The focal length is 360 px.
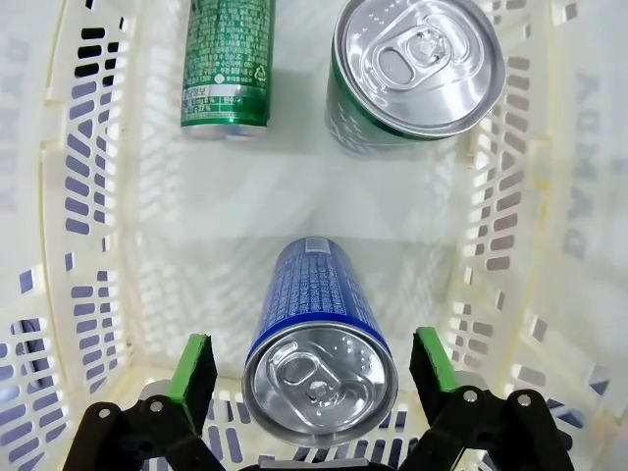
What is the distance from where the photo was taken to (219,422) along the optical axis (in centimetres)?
21.0

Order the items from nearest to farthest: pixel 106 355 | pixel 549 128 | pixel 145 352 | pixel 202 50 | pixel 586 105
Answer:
pixel 586 105, pixel 549 128, pixel 202 50, pixel 106 355, pixel 145 352

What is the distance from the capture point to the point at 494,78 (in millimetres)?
90

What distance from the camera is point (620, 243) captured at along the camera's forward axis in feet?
0.292

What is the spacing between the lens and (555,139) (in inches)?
5.01

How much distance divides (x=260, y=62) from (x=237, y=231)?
0.109 metres

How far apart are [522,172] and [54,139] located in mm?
234

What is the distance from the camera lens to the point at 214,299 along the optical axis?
242mm

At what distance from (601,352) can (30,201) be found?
9.46 inches

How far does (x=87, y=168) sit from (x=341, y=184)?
0.157m

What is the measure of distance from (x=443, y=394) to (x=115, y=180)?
0.222 meters

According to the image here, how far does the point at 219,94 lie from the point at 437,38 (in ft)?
0.378

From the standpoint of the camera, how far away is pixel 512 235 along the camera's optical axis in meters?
0.166

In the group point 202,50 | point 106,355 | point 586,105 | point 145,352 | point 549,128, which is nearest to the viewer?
point 586,105

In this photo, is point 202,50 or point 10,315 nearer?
point 10,315

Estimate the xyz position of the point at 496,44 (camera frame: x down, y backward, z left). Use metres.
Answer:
(-0.061, -0.088, -0.057)

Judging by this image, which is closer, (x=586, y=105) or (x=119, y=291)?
(x=586, y=105)

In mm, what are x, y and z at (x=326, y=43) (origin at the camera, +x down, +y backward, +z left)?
(-128, -206, -8)

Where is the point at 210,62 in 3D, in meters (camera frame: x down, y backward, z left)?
(-0.092, -0.162, 0.053)

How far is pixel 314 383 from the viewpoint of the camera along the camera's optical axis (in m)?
0.111

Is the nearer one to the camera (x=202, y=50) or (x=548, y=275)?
(x=548, y=275)

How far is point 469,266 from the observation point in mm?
217

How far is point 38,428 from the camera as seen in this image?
0.123 meters
